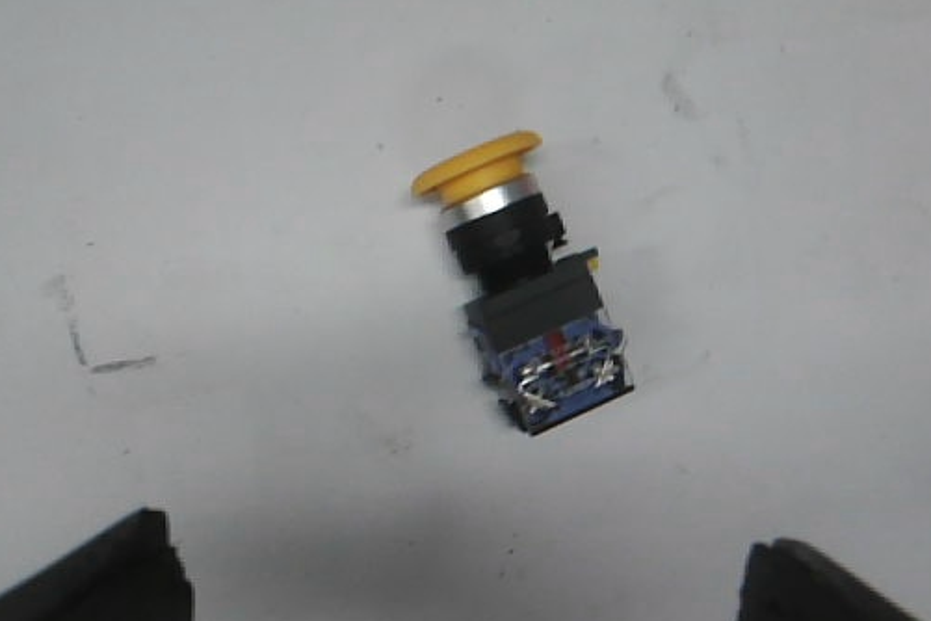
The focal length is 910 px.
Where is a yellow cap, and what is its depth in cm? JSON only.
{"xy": [489, 164], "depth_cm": 24.1}
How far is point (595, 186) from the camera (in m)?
0.277
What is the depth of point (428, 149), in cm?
26.9
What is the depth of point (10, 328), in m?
0.250
